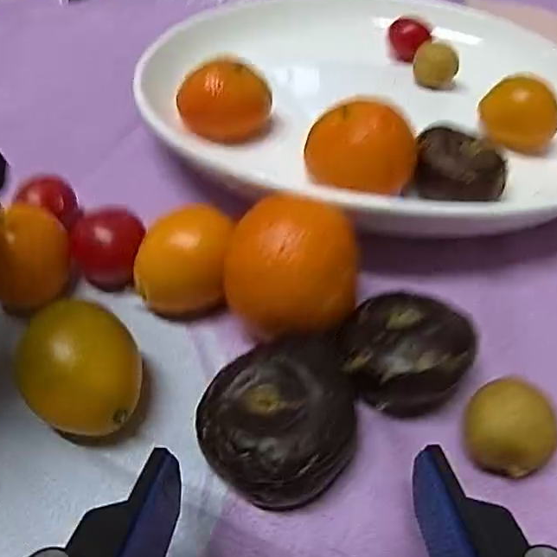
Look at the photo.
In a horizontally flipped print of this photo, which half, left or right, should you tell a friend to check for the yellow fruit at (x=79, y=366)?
right
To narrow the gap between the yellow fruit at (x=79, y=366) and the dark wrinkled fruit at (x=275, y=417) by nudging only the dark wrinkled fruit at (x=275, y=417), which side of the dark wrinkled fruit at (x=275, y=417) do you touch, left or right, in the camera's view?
right
